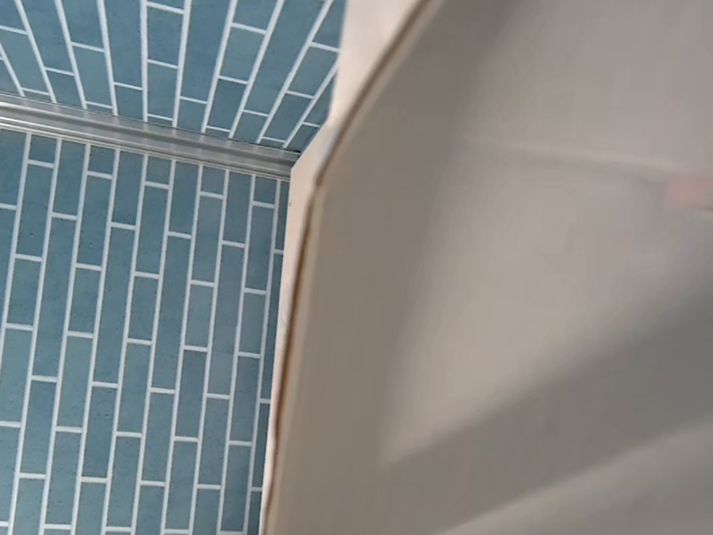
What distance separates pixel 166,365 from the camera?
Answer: It's 667 millimeters away.
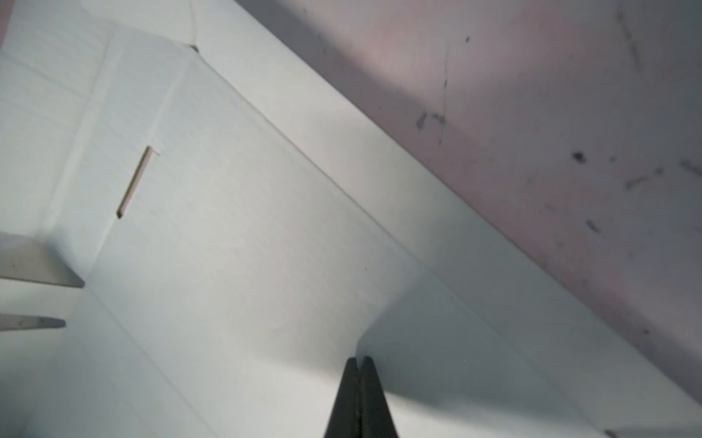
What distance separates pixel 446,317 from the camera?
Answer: It's 86 millimeters away.
